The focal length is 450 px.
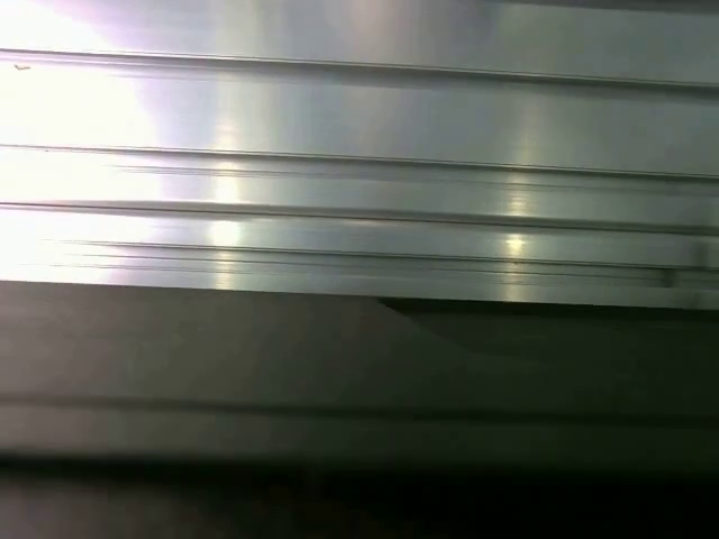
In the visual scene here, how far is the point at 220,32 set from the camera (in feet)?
0.60

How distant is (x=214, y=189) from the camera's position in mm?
214

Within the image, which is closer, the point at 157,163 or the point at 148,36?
the point at 148,36

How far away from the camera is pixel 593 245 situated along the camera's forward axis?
20.1 centimetres

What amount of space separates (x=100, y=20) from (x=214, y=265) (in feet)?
0.36

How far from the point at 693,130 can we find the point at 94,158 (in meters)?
0.28

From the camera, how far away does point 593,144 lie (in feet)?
0.69

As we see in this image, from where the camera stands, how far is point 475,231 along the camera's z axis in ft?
0.65

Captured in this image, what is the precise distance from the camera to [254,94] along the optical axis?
7.79 inches

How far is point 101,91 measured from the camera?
0.20 metres

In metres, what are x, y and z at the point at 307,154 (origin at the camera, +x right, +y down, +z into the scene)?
(-0.025, -0.057, 0.208)

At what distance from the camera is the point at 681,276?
0.677ft

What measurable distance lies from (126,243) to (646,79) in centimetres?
24.3

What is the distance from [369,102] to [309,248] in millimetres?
72

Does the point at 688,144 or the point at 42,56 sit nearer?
the point at 42,56

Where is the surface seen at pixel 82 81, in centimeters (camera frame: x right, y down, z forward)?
(-12.1, -8.5, 19.2)

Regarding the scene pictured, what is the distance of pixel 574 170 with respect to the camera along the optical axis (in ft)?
0.69

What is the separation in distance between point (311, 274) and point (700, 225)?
0.18 meters

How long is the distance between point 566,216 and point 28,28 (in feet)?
0.80

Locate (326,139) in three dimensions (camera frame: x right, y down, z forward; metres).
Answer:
(-0.015, -0.063, 0.206)
